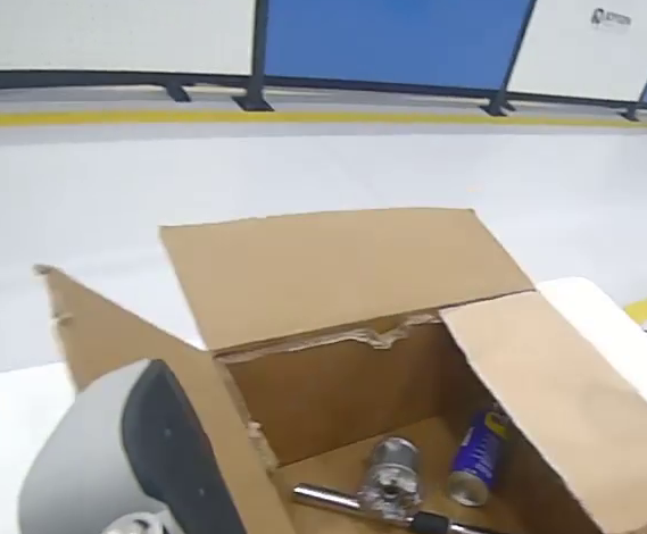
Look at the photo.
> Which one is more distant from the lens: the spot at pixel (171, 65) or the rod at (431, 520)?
the spot at pixel (171, 65)
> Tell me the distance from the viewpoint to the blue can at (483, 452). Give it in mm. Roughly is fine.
458mm
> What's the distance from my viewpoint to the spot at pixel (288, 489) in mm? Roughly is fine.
459mm
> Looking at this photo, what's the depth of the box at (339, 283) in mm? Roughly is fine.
440mm
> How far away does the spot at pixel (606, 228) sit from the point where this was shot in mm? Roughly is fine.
2442mm
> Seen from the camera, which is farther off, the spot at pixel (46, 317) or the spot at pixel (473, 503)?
the spot at pixel (46, 317)
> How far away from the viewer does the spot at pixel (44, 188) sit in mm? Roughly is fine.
1903mm
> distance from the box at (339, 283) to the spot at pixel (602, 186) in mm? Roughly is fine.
2822mm
